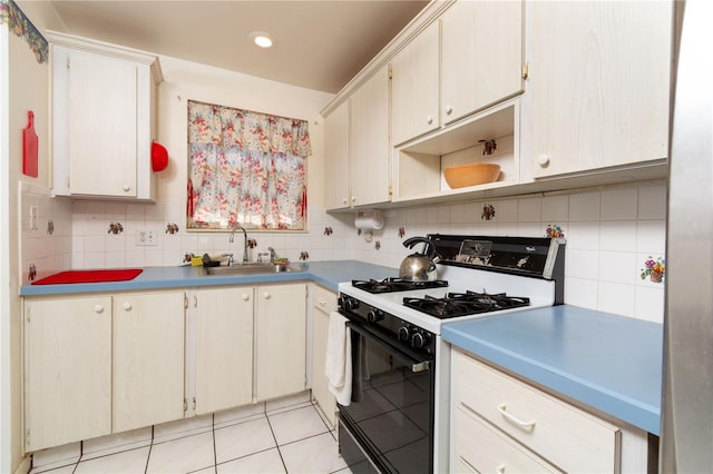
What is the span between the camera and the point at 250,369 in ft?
6.70

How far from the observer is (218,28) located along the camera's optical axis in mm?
2029

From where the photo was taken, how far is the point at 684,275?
32 cm

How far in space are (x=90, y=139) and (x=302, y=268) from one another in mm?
1501

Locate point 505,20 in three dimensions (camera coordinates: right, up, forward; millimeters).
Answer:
(535, 780, 1146)

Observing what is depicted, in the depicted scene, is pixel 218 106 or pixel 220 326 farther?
pixel 218 106

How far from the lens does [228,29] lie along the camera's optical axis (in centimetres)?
204

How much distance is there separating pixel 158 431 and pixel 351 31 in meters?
2.74

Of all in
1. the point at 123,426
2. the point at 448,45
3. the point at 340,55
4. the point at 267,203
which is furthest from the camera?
the point at 267,203

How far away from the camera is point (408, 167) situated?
6.07ft

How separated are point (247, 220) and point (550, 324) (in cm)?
226

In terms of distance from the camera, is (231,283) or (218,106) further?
(218,106)

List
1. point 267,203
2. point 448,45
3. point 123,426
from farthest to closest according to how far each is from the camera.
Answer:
1. point 267,203
2. point 123,426
3. point 448,45

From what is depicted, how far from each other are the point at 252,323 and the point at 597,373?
71.4 inches

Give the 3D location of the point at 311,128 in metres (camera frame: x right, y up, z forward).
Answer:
(-0.41, 0.98, 2.87)

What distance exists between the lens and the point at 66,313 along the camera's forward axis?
1615mm

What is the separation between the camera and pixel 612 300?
3.84 feet

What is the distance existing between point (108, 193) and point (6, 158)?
0.51 metres

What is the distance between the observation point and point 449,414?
3.43 ft

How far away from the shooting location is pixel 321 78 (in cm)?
266

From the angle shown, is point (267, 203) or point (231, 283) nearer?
point (231, 283)

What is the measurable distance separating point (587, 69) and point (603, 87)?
3.0 inches

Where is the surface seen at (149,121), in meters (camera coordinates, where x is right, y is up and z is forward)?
(-1.29, 0.72, 2.00)
